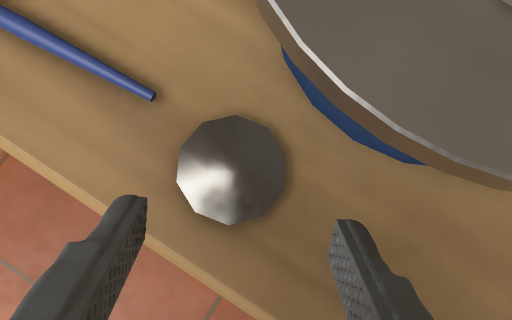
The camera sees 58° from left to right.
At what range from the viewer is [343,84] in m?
0.135

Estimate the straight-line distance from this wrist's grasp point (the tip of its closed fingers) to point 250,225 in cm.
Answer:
4.4

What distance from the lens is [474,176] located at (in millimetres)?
140

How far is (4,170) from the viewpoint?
1069 mm

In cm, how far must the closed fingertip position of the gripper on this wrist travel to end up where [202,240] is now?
4.6

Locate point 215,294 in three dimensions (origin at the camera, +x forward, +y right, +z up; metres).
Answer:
(1.045, -0.092, -0.306)

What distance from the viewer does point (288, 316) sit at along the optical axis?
0.664 feet

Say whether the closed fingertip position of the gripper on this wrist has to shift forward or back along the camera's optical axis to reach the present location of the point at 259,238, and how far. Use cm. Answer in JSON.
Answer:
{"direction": "forward", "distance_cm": 4.2}

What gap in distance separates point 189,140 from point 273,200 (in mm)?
48

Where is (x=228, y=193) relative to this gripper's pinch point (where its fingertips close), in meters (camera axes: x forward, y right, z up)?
(0.037, -0.006, 0.010)

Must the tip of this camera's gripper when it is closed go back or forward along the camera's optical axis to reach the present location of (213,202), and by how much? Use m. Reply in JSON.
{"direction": "forward", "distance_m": 0.038}

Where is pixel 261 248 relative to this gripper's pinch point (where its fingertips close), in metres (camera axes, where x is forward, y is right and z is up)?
(0.041, 0.008, -0.015)

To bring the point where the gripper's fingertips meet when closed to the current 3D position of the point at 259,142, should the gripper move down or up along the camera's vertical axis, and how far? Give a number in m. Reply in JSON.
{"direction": "up", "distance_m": 0.033}

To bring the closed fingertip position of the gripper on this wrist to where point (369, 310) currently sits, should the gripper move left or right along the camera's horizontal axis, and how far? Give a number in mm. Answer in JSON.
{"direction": "right", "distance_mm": 35}

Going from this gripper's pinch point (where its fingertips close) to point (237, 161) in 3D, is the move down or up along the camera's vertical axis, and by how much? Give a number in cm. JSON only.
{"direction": "up", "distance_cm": 2.4}

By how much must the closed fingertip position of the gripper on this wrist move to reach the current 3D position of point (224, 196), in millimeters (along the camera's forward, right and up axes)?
(37, -8, 9)

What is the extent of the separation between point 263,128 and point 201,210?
0.048m

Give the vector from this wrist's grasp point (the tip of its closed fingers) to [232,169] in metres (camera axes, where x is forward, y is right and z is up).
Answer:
(0.036, -0.005, 0.021)

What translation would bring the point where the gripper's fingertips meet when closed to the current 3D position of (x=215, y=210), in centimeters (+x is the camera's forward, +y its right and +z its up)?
(3.8, -1.2, 0.2)

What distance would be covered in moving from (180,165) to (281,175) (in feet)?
0.152
